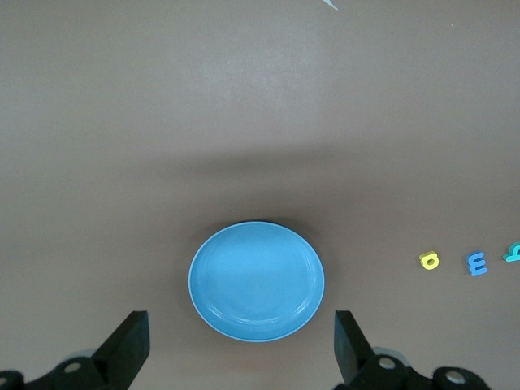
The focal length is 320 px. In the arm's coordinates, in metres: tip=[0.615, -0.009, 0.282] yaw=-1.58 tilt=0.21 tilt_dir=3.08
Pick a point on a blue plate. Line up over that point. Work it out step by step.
Blue plate: at (257, 280)
Spot straight below the gripper: (256, 181)
Error right in the picture ≈ -0.003 m
Error up in the picture ≈ -0.151 m
Picture right, in the arm's axes = (cos(yaw), sin(yaw)) = (cos(-1.58), sin(-1.58)) = (-0.009, -1.000)
Picture up, in the arm's axes = (-sin(yaw), cos(yaw)) = (1.000, -0.009)
Move = error right × picture right + error up × picture up = -0.003 × (-0.009, -1.000) + (-0.151) × (1.000, -0.009) = (-0.151, 0.004) m
New position = tip + move = (0.615, -0.009) + (-0.151, 0.004) = (0.464, -0.005) m
Length of the move = √((-0.151)² + 0.004²) = 0.151 m
Lined up before moving (within 0.02 m)? 0.151 ≥ 0.02, so no
